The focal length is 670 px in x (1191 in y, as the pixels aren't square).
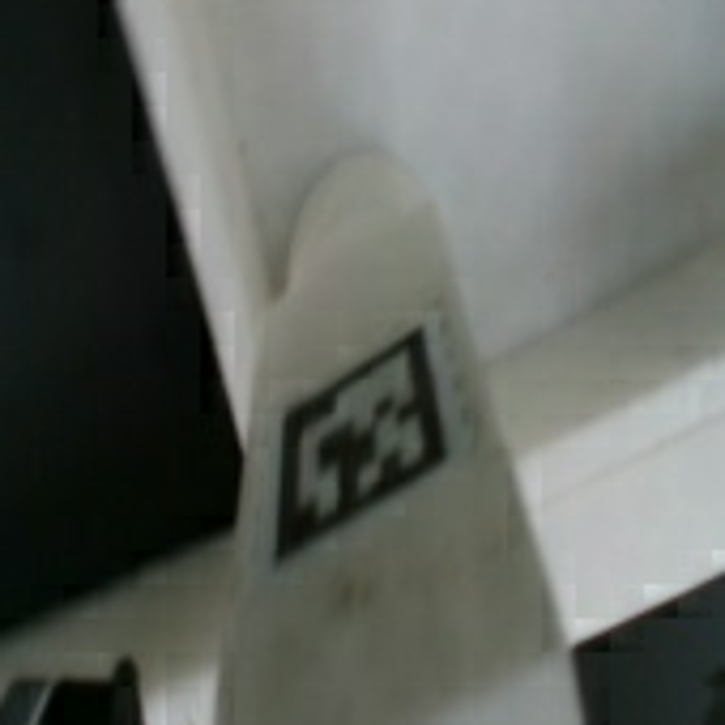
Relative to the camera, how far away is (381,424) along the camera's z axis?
81 millimetres

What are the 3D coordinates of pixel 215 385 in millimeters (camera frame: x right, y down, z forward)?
(-32, 3, 149)

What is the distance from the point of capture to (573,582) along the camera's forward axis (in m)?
0.13

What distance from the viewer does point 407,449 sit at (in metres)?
0.08

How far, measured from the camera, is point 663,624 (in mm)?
171

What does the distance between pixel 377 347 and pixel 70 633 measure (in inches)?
3.93

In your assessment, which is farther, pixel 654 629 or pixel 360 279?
pixel 654 629

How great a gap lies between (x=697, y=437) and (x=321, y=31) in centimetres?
8.4

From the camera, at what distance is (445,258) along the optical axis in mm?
101

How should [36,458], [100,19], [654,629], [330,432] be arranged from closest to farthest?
[330,432] → [100,19] → [36,458] → [654,629]

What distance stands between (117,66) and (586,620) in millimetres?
111

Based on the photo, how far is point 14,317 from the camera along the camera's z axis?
0.14m

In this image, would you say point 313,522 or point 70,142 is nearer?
point 313,522

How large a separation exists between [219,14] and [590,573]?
9.4 centimetres

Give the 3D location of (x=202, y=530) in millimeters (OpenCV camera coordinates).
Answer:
(-37, 22, 157)

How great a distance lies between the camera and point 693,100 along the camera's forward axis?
138 mm

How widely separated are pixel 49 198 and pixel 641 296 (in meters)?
0.12

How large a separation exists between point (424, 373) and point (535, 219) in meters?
0.07

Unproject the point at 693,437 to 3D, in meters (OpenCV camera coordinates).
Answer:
(0.063, 0.008, 0.127)

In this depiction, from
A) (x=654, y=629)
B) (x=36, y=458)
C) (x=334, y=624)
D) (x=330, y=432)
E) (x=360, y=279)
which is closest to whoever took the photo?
(x=334, y=624)

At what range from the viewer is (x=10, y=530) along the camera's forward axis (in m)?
0.15

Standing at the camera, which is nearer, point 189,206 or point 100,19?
point 189,206

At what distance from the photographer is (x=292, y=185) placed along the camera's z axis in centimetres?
13.7
